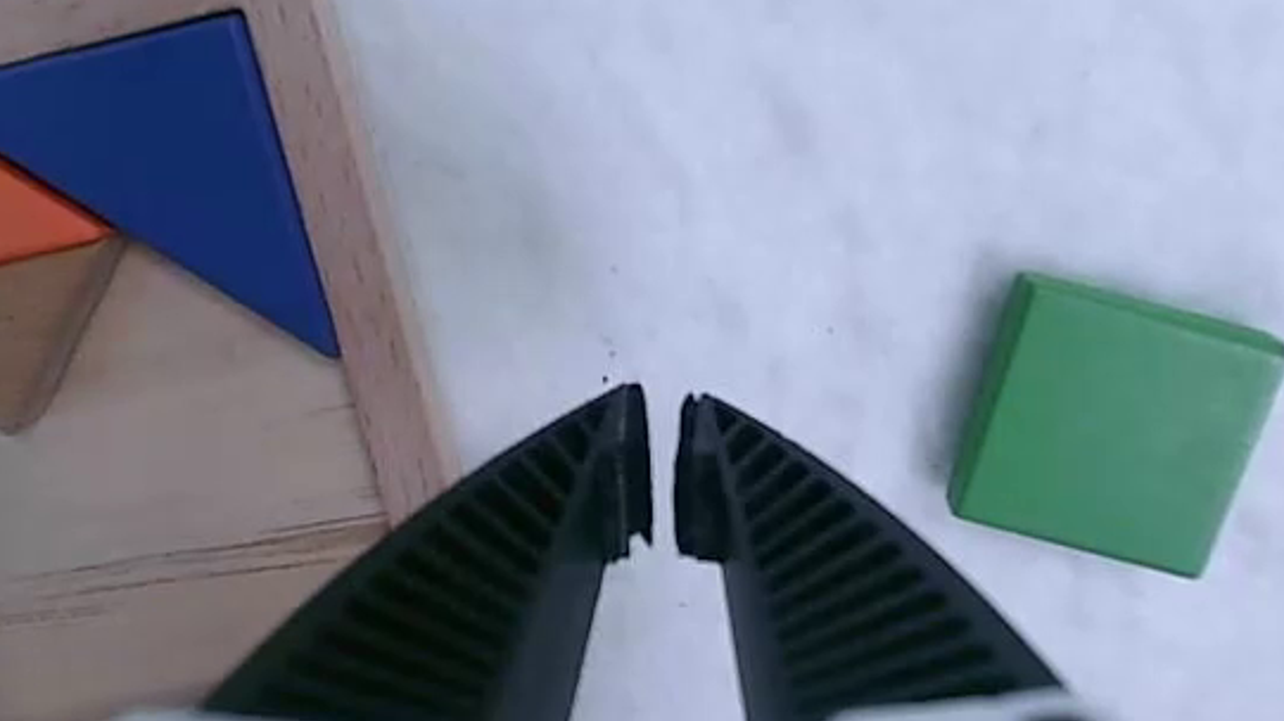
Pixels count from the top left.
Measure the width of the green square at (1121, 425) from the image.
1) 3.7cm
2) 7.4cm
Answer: 1
